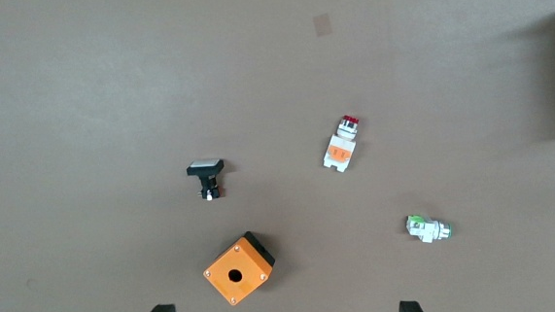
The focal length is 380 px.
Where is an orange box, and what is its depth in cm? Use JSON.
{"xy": [243, 267], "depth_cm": 57.1}
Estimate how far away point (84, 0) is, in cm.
57.8
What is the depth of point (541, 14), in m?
0.53
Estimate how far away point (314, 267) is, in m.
0.63
